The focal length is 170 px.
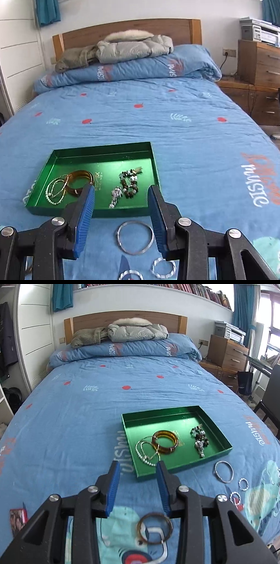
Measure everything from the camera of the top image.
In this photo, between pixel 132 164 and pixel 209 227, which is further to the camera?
pixel 132 164

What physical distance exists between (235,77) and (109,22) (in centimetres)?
142.8

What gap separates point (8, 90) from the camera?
1184 mm

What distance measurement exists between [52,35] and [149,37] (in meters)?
1.143

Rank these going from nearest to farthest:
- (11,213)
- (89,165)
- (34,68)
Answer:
1. (11,213)
2. (89,165)
3. (34,68)

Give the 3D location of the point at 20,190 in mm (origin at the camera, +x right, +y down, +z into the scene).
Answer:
(-328, 140, 380)

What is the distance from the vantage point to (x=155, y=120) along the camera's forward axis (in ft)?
2.216

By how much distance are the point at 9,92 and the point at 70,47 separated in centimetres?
80.0

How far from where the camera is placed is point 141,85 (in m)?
1.104

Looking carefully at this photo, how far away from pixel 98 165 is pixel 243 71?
5.899ft

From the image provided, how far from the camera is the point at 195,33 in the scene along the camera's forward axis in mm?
1415

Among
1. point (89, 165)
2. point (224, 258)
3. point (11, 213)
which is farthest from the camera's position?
point (89, 165)

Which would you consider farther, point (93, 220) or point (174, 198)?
point (174, 198)

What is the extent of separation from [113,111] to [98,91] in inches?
14.90

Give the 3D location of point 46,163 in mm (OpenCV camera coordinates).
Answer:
(-259, 67, 426)

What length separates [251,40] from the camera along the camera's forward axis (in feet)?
3.913

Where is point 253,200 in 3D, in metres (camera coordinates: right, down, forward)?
(0.267, 0.136, 0.318)

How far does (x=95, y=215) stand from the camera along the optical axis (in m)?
0.313

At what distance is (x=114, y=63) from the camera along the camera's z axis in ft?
4.039

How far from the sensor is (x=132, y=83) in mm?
1180

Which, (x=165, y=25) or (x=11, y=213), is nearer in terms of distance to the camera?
(x=11, y=213)

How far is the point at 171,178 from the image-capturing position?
1.344 ft

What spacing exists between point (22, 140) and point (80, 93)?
560mm
